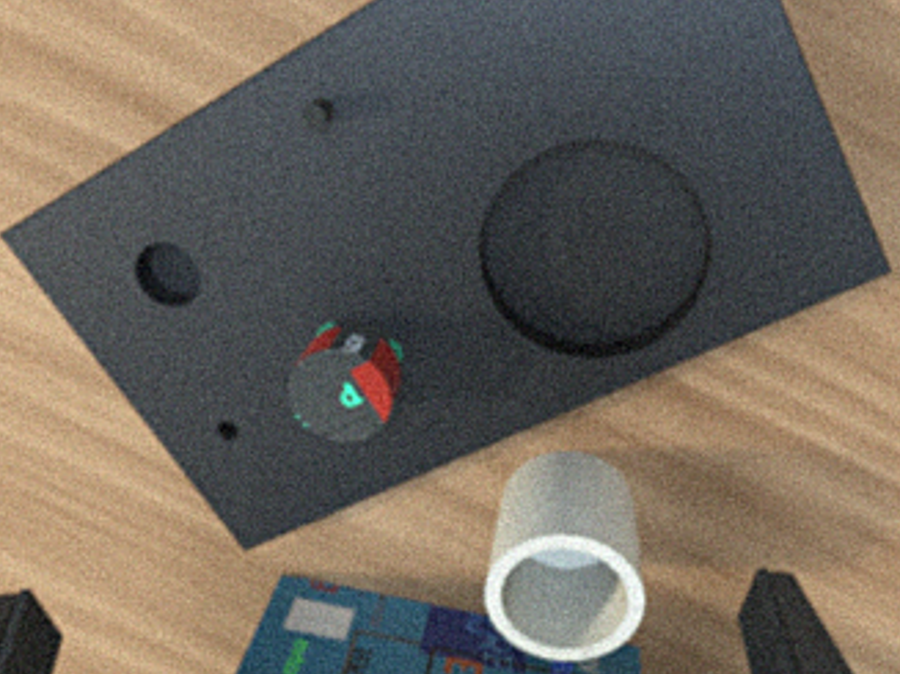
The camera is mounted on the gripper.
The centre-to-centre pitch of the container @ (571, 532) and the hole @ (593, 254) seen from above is 3 inches.
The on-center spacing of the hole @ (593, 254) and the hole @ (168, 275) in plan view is 4 inches.
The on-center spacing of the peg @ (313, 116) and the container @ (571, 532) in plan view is 4 inches.
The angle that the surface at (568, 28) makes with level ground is 0 degrees.
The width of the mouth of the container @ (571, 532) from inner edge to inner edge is 1 inch.
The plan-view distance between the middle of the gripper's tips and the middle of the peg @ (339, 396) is 1 inch.
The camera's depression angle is 65 degrees.
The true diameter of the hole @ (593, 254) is 2 inches.
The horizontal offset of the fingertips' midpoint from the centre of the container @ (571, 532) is 2 inches.
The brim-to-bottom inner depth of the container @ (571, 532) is 1 inch.
